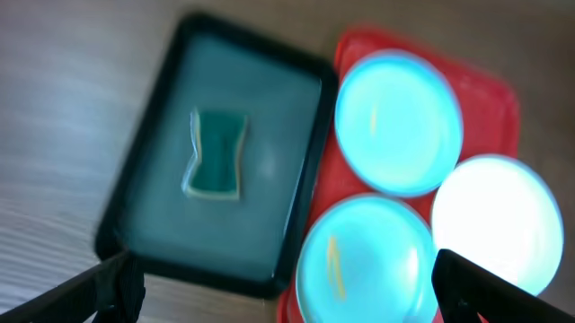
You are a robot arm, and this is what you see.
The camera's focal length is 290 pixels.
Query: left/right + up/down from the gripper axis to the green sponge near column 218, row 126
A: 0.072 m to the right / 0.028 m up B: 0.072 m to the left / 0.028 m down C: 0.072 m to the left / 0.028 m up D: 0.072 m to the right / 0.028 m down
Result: B
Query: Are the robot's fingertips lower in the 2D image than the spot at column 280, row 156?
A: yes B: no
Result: A
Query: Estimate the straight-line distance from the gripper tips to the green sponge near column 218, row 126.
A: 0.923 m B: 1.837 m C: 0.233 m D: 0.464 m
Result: C
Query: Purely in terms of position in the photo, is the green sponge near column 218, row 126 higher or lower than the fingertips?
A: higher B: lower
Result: A
